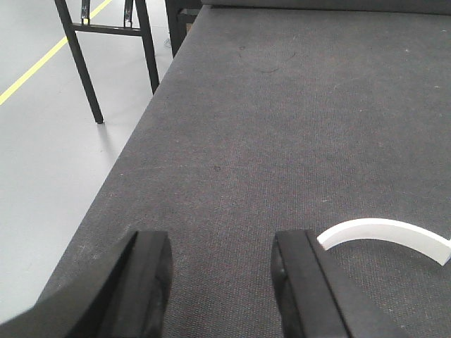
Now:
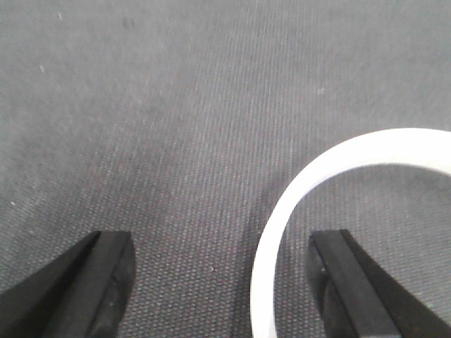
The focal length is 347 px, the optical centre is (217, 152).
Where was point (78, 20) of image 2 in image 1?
[191, 168]
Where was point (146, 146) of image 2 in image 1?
[233, 231]
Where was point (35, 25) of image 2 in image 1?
[170, 171]
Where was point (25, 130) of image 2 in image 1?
[172, 224]
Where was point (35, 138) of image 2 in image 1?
[177, 227]
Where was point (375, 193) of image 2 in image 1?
[358, 254]
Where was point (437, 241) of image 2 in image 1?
[394, 278]
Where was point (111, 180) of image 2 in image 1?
[217, 247]
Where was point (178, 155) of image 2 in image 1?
[250, 235]
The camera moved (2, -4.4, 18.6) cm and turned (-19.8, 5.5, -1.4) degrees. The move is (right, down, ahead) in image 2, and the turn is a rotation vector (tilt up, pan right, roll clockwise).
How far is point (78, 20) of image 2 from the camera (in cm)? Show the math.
Same point in image 1: (191, 168)
Lens distortion: small
Without the rotation = (191, 168) rotated by (19.8, -5.5, 1.4) degrees = (156, 43)
Parallax in x = 156 - 78 = 78 px
Pixels from centre = 156 - 217 = -61 px
Depth = (focal length · move right - pixels from centre · move ahead) / parallax = (347 · 2 - (-61) · 18.6) / 78 = (694 - (-1134.6)) / 78 = 1828.6 / 78 = 23.4 cm
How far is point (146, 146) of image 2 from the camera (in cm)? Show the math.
Same point in image 1: (233, 231)
Lens distortion: small
Without the rotation = (233, 231) rotated by (19.8, -5.5, 1.4) degrees = (199, 109)
Parallax in x = 199 - 146 = 53 px
Pixels from centre = 199 - 217 = -18 px
Depth = (focal length · move right - pixels from centre · move ahead) / parallax = (347 · 2 - (-18) · 18.6) / 53 = (694 - (-334.8)) / 53 = 1028.8 / 53 = 19.4 cm
